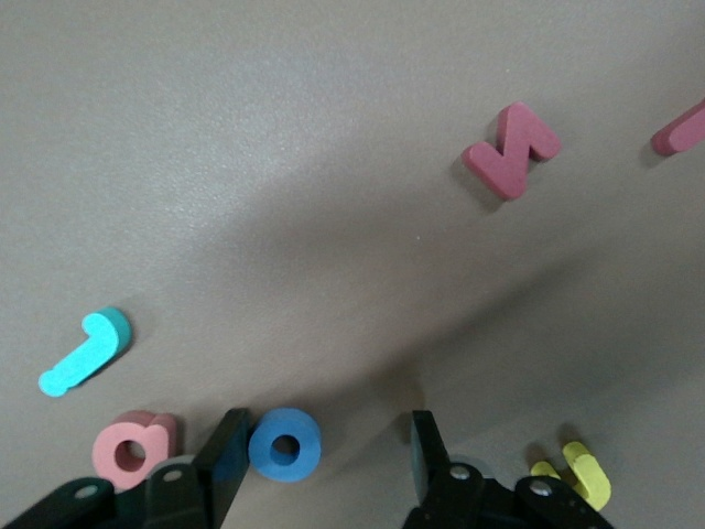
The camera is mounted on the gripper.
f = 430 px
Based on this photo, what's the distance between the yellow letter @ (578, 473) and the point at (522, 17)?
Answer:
160 mm
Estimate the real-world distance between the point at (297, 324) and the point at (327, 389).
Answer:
26 mm
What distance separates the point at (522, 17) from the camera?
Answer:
137 mm
